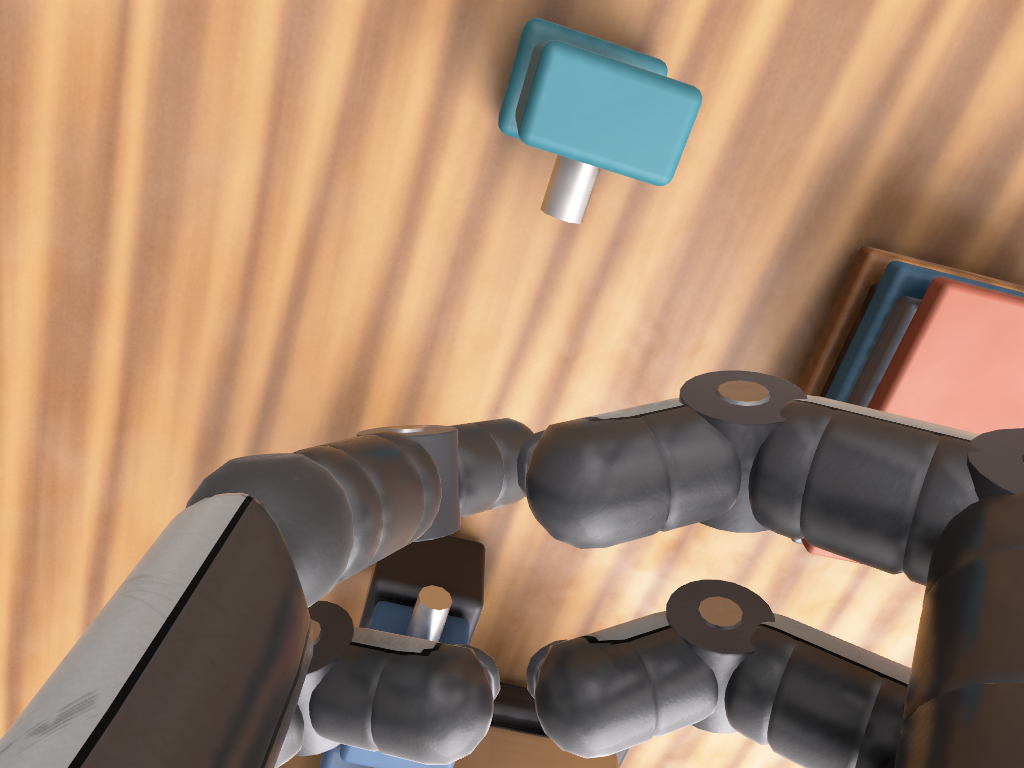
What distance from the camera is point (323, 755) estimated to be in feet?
1.344

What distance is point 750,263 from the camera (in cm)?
35.2

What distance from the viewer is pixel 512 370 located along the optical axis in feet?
1.230

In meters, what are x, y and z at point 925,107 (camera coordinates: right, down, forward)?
(0.185, -0.124, 0.323)

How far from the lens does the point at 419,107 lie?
1.051 feet

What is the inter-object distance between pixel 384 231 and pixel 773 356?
20.7cm

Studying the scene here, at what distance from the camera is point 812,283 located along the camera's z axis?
1.171 ft

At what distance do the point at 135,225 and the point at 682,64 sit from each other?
0.262 m

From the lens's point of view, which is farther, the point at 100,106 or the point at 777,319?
the point at 777,319

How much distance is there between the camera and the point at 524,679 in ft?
1.537

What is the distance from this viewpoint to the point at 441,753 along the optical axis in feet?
0.325

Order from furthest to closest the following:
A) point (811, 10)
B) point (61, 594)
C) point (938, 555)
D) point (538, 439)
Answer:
1. point (61, 594)
2. point (811, 10)
3. point (538, 439)
4. point (938, 555)

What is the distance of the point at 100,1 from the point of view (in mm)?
301

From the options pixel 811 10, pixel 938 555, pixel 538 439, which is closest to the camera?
pixel 938 555

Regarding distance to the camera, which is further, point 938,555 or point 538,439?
point 538,439

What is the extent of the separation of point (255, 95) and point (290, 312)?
101mm

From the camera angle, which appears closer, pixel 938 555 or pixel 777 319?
pixel 938 555

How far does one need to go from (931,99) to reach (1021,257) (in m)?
0.095

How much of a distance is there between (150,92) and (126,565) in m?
0.268

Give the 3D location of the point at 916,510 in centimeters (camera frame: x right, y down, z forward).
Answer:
(4.3, 1.4, 7.7)

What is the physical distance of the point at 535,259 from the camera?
350 millimetres

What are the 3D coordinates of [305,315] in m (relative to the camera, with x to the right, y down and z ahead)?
(-0.103, -0.034, 0.361)

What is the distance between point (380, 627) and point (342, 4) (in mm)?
281
